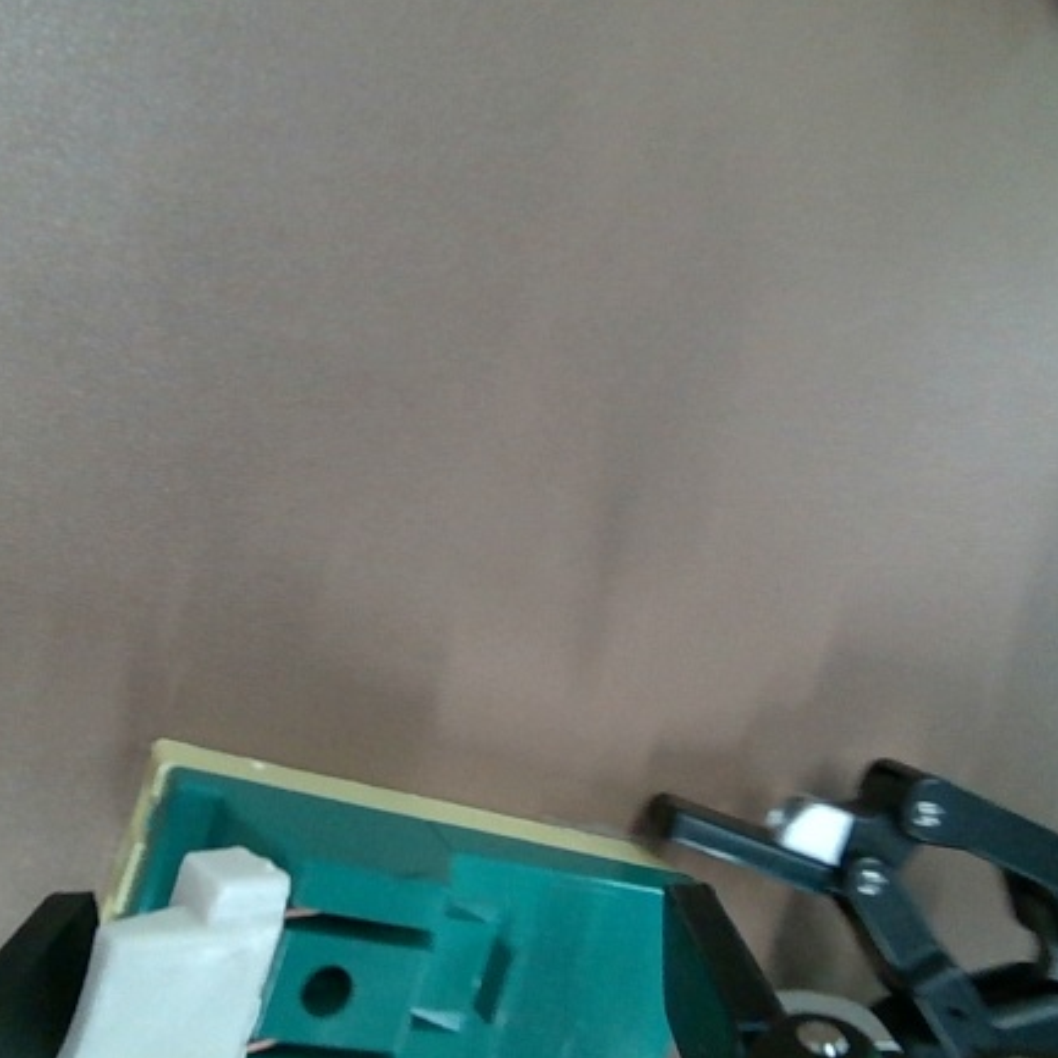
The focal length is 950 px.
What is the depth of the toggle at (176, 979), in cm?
13.5
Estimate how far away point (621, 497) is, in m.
0.216
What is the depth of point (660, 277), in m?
0.213
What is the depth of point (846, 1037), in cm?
10.2
